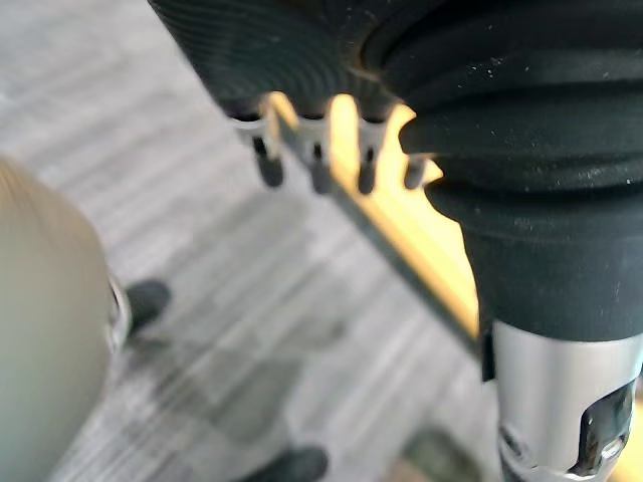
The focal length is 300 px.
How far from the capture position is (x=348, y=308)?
58.0 cm

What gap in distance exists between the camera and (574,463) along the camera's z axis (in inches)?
3.03

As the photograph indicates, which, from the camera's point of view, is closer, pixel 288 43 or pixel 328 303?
pixel 288 43

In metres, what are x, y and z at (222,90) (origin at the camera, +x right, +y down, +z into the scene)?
(-0.036, -0.054, 0.103)

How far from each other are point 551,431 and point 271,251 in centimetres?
51.5

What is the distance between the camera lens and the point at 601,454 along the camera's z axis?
0.074 m

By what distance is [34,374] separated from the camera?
12.8cm

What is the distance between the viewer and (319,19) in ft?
0.228

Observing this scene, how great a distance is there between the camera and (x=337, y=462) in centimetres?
51.1

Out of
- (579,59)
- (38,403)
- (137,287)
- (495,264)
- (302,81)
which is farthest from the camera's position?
(137,287)

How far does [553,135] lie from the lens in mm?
47

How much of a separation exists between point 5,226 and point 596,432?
21.2 cm

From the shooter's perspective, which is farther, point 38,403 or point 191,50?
point 38,403

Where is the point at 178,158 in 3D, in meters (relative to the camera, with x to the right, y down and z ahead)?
(-0.271, -0.167, 0.543)

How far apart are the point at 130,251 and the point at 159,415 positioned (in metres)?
0.256

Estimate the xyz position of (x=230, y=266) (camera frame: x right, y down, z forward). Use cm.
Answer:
(-17.5, 2.7, 53.5)

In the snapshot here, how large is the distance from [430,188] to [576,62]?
0.036 meters

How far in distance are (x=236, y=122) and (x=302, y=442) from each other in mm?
526

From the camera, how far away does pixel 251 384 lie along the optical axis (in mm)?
503

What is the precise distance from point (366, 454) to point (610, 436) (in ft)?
1.801

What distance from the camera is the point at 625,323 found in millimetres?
57

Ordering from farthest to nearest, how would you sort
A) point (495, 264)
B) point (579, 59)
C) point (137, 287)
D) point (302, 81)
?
point (137, 287) > point (302, 81) > point (495, 264) > point (579, 59)

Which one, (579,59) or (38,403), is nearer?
(579,59)
